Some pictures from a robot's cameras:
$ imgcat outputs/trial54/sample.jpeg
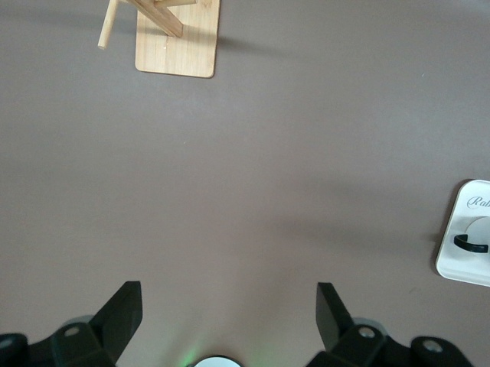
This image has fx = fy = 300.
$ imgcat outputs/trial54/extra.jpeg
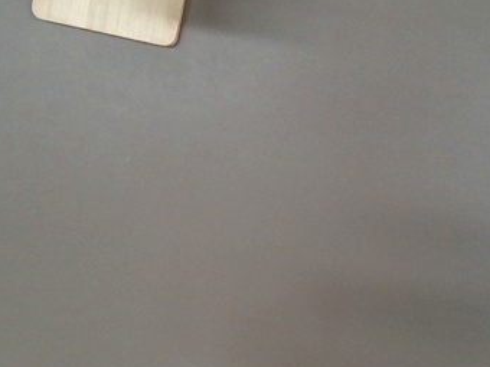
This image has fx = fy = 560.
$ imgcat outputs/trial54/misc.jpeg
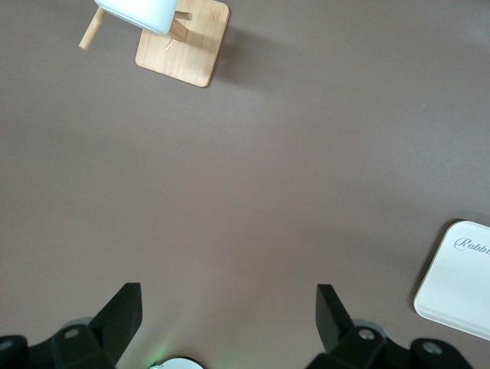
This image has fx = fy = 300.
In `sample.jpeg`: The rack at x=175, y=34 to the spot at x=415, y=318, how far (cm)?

79.4

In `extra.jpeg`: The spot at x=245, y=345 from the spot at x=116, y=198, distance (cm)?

22.5

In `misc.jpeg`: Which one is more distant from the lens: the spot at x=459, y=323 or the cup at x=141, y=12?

spot at x=459, y=323

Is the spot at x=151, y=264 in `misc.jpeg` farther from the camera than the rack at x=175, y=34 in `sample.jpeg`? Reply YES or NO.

YES

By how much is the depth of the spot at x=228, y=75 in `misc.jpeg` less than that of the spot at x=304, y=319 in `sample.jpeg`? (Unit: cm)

9.0

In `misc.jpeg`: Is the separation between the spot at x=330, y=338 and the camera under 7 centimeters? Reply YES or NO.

NO

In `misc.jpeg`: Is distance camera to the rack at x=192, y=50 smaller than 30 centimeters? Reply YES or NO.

NO

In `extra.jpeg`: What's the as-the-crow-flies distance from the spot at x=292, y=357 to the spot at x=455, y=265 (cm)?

21.4

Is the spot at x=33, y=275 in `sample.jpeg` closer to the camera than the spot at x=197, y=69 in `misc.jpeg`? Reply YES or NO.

NO

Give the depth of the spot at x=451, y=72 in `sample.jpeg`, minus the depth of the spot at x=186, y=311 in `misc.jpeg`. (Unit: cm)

-13.1

